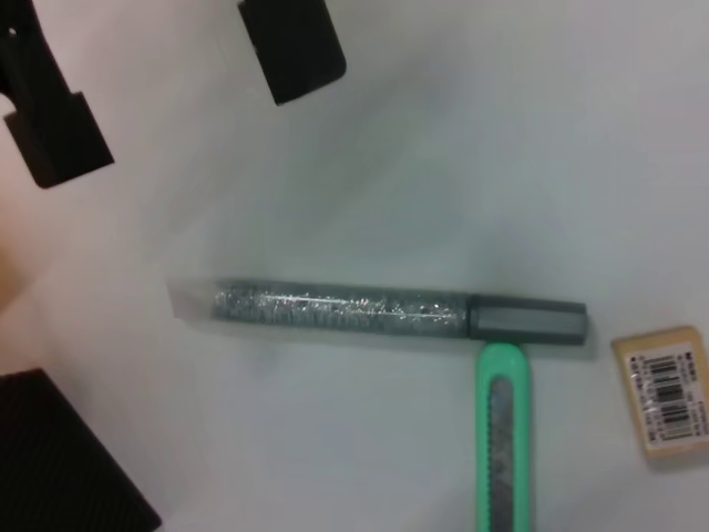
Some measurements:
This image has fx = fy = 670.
1. Measure the glue for me, longest side. Report lengths in inches.
roughly 5.3 in
2. Tell me how wide the glue is. Report lengths in inches.
roughly 0.6 in
3. Give the depth of the glue relative to the camera. Report lengths in inches.
roughly 8.0 in
